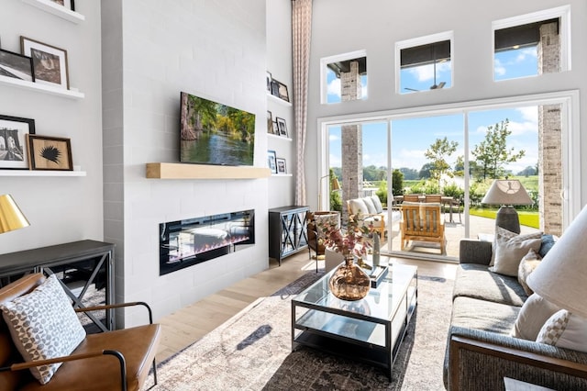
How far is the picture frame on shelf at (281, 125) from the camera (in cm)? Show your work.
Edges: (280, 117), (283, 136)
Physical size ≈ 33.4 cm
Size in the image = √((283 - 280)² + (136 - 117)²) = 19 px
Focal length ≈ 310 px
Distance = focal length × physical size / size in the image = 310 × 33.4 / 19 = 544.9 cm
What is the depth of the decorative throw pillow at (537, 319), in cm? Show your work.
Edges: (540, 296), (514, 337)
Physical size ≈ 23.4 cm
Size in the image = √((540 - 514)² + (337 - 296)²) = 49 px
Distance = focal length × physical size / size in the image = 310 × 23.4 / 49 = 148.0 cm
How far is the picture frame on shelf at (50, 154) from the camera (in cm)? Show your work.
Edges: (28, 153), (72, 153)
Physical size ≈ 32.6 cm
Size in the image = 72 - 28 = 44 px
Distance = focal length × physical size / size in the image = 310 × 32.6 / 44 = 229.7 cm
